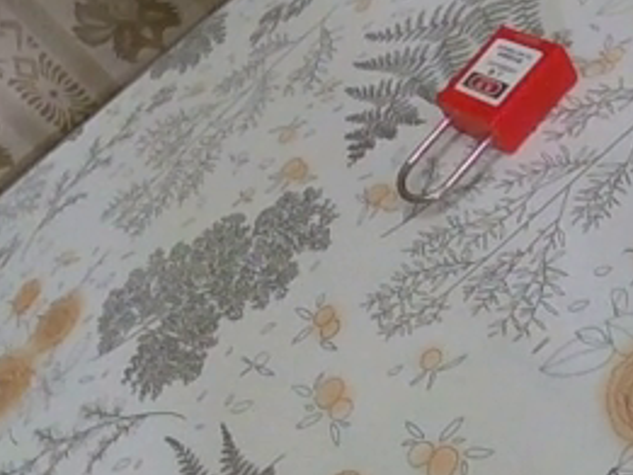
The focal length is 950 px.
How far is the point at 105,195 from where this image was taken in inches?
21.00

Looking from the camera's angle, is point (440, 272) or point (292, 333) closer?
point (440, 272)

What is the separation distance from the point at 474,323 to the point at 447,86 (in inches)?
4.32

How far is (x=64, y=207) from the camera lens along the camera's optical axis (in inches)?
21.61

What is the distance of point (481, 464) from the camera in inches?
12.05

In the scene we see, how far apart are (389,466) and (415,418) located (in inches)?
0.76

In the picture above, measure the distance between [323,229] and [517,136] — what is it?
0.310ft

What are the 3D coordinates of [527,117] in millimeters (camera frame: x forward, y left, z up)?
(378, -86, 49)

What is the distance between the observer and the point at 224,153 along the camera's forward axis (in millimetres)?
494

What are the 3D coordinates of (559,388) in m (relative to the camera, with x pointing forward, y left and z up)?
(0.306, -0.081, -0.050)

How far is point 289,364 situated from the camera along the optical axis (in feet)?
1.251

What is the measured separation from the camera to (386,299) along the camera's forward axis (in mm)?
373

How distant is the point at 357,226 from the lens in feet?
1.333

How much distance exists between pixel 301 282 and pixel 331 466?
9.1 cm

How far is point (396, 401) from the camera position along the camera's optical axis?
341 mm

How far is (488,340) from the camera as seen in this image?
1.095 feet

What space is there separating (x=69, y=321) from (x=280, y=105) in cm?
15.1

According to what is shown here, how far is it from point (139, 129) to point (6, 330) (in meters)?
0.134

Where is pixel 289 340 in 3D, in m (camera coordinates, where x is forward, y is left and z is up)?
(0.389, 0.010, -0.042)
